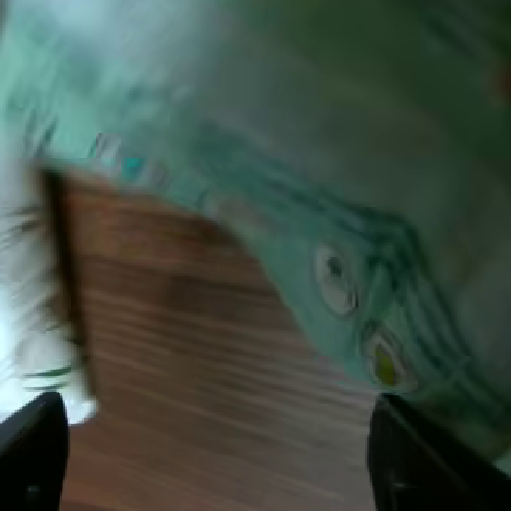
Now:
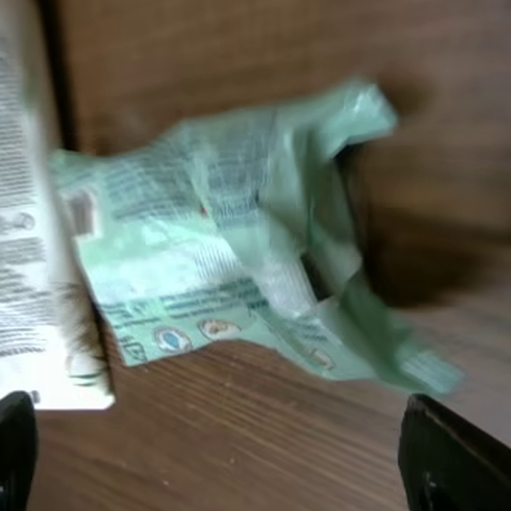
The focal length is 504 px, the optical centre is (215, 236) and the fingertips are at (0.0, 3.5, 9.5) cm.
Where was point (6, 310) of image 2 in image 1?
out of view
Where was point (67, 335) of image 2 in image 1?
[23, 302]
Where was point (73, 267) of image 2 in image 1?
[33, 166]
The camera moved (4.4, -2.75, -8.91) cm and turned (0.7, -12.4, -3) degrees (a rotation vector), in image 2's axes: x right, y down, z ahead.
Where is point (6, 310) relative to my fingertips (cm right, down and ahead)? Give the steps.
Match in image 1: out of view, so can't triangulate
Estimated depth ≈ 20.6 cm
Right of the camera = (x - centre x) * depth / focal length = (6 - 215) * 20.6 / 504 = -8.5 cm
Down from the camera = (y - centre y) * depth / focal length = (310 - 236) * 20.6 / 504 = 3.0 cm
Offset = (right, down, depth) - fingertips = (-8.5, 3.0, 20.6) - (0.0, 3.5, 9.5) = (-8.5, -0.5, 11.1) cm
Is that point where the fingertips would close? no
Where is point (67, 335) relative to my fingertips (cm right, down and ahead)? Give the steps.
Match in image 1: (23, 302)
Lens distortion: small
Corrected for the turn = (23, 302) rotated by (-0.7, 12.4, 3) degrees = (137, 298)
Parallax in x = 137 - 67 = 70 px
Pixels from centre = 137 - 215 = -78 px
Depth = (focal length * move right - pixels from centre * move ahead) / parallax = (504 * 4.4 - (-78) * (-8.91)) / 70 = (2217.6 - 694.98) / 70 = 1522.62 / 70 = 21.8 cm
Right of the camera = (x - centre x) * depth / focal length = (67 - 215) * 21.8 / 504 = -6.4 cm
Down from the camera = (y - centre y) * depth / focal length = (335 - 236) * 21.8 / 504 = 4.3 cm
Offset = (right, down, depth) - fingertips = (-6.4, 4.3, 21.8) - (0.0, 3.5, 9.5) = (-6.4, 0.8, 12.3) cm
Is that point where the fingertips would close? no
